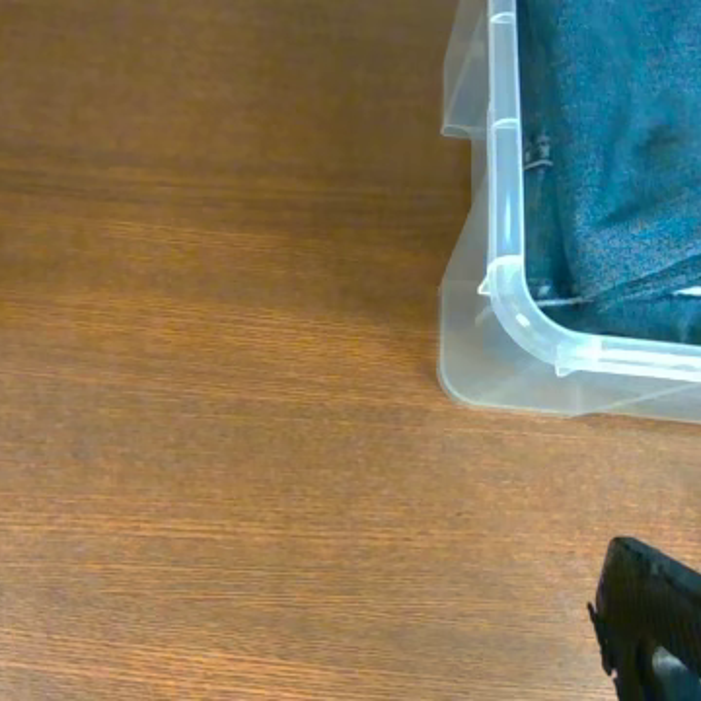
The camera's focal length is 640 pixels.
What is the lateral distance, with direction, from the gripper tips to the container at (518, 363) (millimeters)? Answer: 75 mm to the right
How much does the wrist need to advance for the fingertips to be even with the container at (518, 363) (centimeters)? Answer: 11.8 cm
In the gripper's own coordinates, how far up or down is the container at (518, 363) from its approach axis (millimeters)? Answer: 24 mm down
